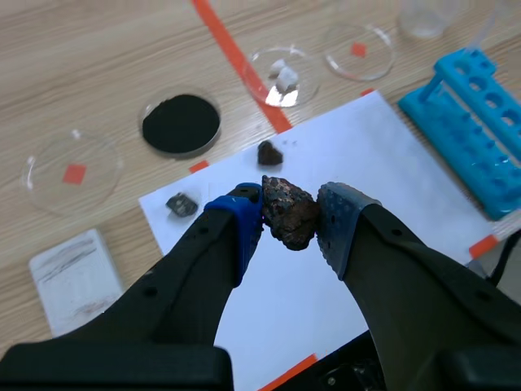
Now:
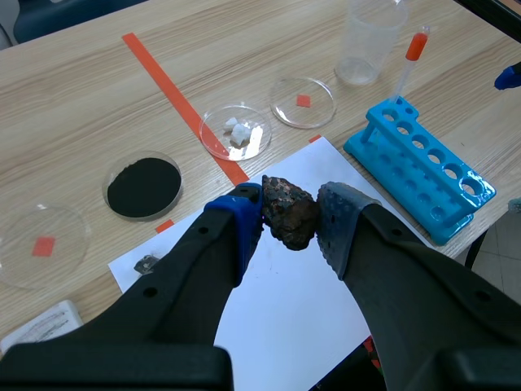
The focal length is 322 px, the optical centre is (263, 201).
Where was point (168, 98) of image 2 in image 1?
[212, 33]
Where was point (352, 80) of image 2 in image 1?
[416, 32]
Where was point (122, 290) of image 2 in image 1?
[152, 227]
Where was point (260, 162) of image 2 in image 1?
[305, 111]
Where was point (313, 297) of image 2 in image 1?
hidden
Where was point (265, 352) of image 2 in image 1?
[294, 306]
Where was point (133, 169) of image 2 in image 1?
[170, 104]
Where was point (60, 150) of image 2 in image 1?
[96, 77]
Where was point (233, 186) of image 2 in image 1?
[274, 133]
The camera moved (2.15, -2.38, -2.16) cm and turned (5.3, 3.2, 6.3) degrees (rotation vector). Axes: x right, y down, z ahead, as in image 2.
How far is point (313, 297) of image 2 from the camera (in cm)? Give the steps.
In image 1: hidden, so can't triangulate
Depth by eye ≈ 32.1 cm
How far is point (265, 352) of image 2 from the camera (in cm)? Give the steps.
In image 1: (294, 306)
Lens distortion: small
With the camera's turn undone = (294, 306) rotated by (-5.3, -3.2, -6.3) degrees = (290, 336)
Parallax in x = 290 - 265 = 25 px
Pixels from centre = 290 - 263 = 27 px
Depth = (focal length * move right - pixels from centre * move ahead) / parallax = (322 * 2.15 - 27 * (-2.16)) / 25 = (692.3 - (-58.32)) / 25 = 750.62 / 25 = 30.0 cm
